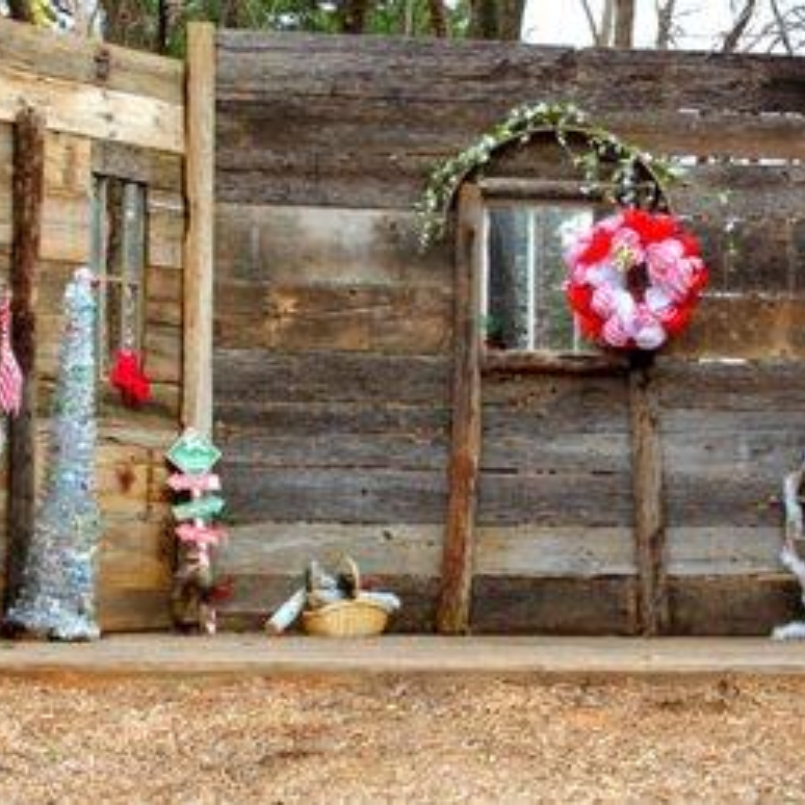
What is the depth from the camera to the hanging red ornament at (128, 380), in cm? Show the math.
Opposite edges: (116, 349), (140, 405)
Physical size parallel to the image plane ≈ 24.7 cm
Size in the image = √((140 − 116)² + (405 − 349)²) = 61 px
Focal length ≈ 2120 px
Depth = focal length × physical size ÷ size in the image = 2120 × 24.7 ÷ 61 = 858.4 cm
